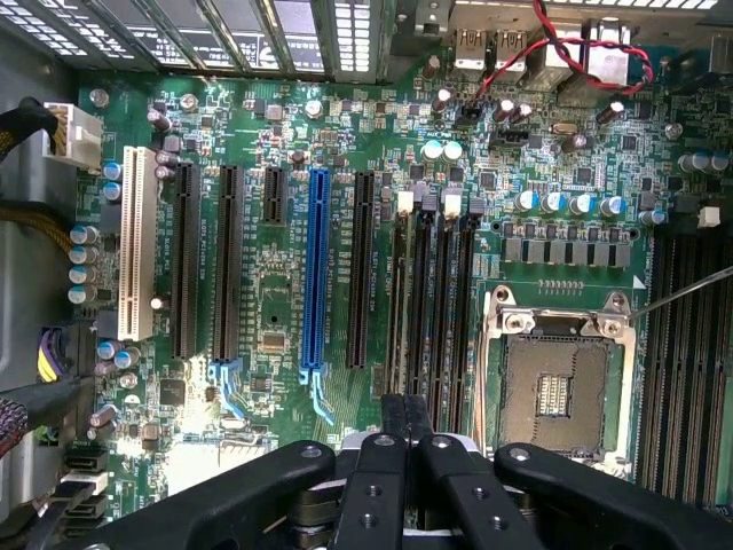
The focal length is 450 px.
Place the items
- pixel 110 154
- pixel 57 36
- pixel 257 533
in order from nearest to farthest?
1. pixel 257 533
2. pixel 57 36
3. pixel 110 154

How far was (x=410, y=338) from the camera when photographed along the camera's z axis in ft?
0.69

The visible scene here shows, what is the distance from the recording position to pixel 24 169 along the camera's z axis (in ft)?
0.62

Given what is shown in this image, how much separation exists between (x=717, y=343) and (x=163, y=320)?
26.5cm

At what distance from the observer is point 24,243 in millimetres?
187

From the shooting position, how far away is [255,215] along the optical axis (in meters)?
0.21

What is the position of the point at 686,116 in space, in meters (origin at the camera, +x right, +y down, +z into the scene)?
(0.152, -0.078, 0.211)

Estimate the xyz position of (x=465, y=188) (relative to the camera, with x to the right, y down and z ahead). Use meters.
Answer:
(0.047, -0.043, 0.211)

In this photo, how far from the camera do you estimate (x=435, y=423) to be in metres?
0.21

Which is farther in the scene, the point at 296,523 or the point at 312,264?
the point at 312,264

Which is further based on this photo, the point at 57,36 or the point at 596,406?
the point at 596,406

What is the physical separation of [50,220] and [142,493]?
133mm

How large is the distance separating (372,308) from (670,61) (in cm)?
17.9

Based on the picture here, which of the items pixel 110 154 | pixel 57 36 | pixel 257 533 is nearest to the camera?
pixel 257 533

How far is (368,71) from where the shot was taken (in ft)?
0.64

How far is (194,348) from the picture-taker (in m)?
0.21

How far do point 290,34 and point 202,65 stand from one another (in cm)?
4.2

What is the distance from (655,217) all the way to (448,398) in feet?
0.41

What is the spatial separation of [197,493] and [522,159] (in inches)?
7.48

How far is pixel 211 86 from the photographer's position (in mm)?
207

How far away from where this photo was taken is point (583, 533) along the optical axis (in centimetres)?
9.0

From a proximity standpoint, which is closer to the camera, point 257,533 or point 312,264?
point 257,533

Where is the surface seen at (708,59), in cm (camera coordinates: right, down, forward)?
(14.7, -9.5, 19.1)
